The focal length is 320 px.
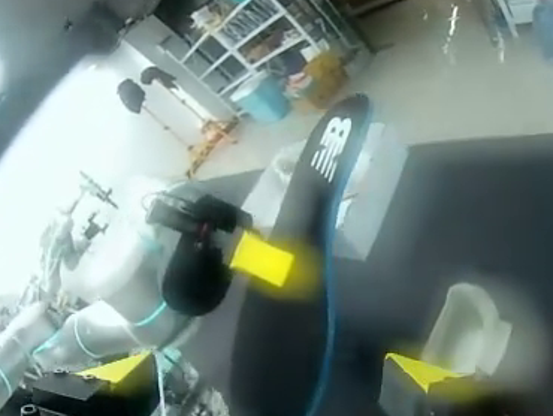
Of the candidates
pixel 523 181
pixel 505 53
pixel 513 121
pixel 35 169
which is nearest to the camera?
pixel 523 181

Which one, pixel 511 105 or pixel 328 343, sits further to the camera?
pixel 511 105

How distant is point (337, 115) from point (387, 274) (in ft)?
1.211

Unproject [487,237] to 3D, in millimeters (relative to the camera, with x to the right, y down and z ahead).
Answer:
(332, 36, 414)

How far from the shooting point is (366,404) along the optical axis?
379 mm

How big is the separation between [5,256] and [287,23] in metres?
4.693

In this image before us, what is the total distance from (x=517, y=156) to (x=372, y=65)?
3.199 metres

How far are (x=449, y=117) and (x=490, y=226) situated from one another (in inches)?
70.03

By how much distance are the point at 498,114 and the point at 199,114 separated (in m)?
4.287

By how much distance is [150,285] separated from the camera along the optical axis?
1.244 feet

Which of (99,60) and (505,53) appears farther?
(99,60)

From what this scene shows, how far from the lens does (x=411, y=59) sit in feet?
8.843

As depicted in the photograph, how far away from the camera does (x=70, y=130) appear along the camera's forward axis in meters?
3.697

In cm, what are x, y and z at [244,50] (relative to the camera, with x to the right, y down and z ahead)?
(-42.4, -214.6, 388.4)

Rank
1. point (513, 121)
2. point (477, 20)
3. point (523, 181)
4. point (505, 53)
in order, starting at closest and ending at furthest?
point (523, 181) < point (513, 121) < point (505, 53) < point (477, 20)

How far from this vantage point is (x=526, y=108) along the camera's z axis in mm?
1397

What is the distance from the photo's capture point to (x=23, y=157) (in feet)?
10.739

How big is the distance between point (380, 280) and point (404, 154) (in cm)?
30.4

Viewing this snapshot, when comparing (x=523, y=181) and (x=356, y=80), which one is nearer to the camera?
(x=523, y=181)

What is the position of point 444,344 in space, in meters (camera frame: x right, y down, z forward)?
(0.197, 0.153, 0.304)

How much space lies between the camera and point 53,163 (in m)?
3.547

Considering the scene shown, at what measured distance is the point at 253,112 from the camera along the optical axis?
13.470 ft

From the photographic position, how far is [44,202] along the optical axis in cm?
346.0
